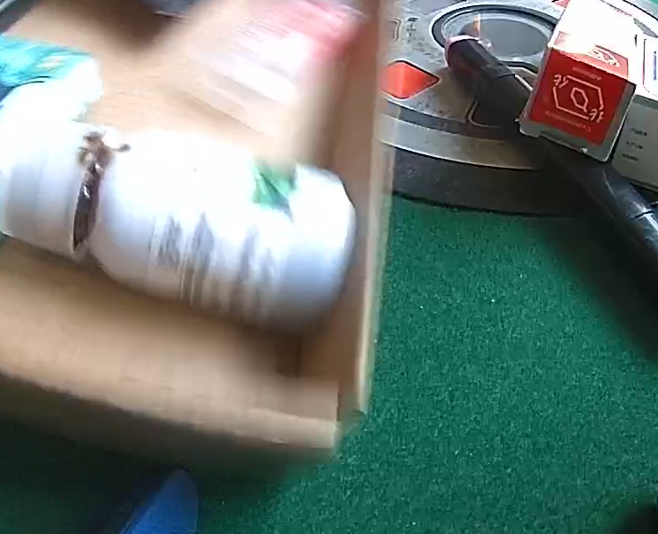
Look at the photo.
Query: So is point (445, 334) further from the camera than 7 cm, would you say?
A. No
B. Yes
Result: B
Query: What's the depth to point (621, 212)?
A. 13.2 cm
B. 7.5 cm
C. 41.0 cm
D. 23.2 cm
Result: A
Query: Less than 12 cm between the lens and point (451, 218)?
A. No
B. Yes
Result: A
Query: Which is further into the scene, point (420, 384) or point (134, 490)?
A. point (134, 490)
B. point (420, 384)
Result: B
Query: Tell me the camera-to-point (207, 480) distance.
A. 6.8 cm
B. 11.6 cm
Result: B
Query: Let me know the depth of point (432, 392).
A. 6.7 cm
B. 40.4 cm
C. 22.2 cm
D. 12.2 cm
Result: D
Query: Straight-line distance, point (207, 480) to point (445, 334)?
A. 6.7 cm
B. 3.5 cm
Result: A
